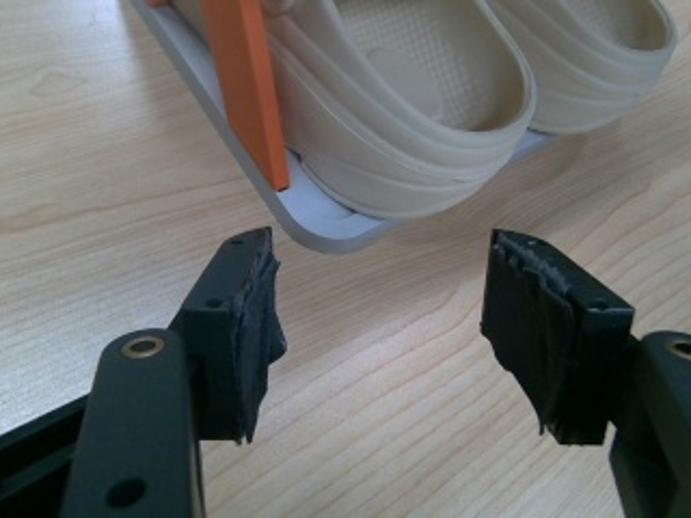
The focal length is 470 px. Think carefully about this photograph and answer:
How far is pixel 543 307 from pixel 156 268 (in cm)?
13.4

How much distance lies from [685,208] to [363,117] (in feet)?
0.73

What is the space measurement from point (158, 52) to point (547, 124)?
0.19 meters

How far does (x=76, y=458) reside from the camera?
0.164 feet

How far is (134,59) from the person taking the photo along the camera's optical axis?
0.21 metres

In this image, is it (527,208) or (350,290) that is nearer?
(350,290)

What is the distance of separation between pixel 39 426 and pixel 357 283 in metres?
0.14

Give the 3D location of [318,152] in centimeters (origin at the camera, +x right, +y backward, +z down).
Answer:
(-1.0, -17.8, -4.0)

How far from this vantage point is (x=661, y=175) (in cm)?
28.1

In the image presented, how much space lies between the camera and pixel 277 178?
18.1 cm

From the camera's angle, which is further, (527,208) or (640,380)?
(527,208)

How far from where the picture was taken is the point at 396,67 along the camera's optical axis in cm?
19.2

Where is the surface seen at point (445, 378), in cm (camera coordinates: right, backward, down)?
(3.9, -18.3, 4.7)

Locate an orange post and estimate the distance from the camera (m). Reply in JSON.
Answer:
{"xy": [249, 87], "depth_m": 0.165}

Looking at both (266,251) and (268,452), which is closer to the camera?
(266,251)

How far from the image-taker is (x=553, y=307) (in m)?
0.08

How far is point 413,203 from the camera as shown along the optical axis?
0.18 m

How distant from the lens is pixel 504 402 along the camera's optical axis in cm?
18.6
